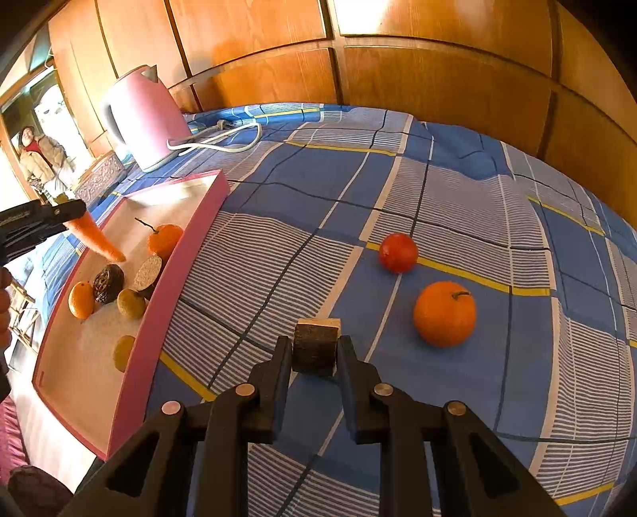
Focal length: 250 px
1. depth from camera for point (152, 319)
Approximately 14.7 cm.
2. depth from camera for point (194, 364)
Approximately 14.7 cm.
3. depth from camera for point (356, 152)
Approximately 28.4 cm.
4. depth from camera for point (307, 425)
Approximately 11.8 cm.
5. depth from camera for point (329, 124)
Approximately 33.8 cm.
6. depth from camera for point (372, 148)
Approximately 28.2 cm.
